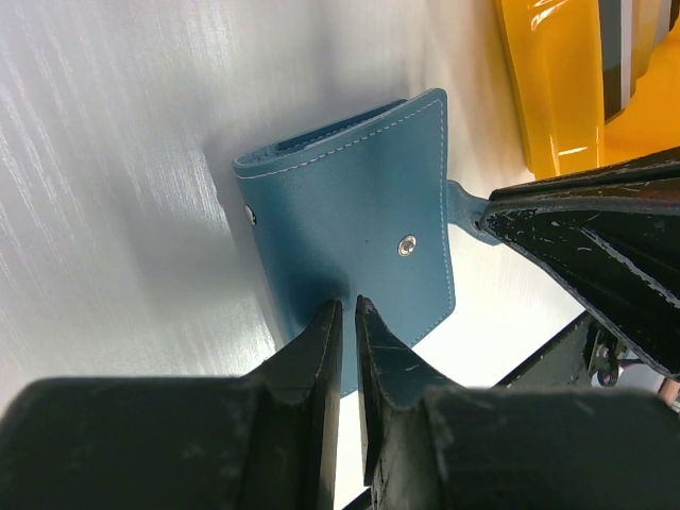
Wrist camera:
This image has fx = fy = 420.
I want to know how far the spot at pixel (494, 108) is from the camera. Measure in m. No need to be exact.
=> 0.19 m, roughly.
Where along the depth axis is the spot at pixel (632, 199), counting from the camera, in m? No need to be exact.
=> Roughly 0.11 m.
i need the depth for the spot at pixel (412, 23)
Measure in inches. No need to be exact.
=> Close to 6 in.
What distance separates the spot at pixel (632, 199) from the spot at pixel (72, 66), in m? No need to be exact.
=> roughly 0.15 m
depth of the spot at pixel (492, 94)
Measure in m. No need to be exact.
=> It's roughly 0.19 m from the lens.
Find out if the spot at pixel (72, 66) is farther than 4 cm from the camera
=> Yes
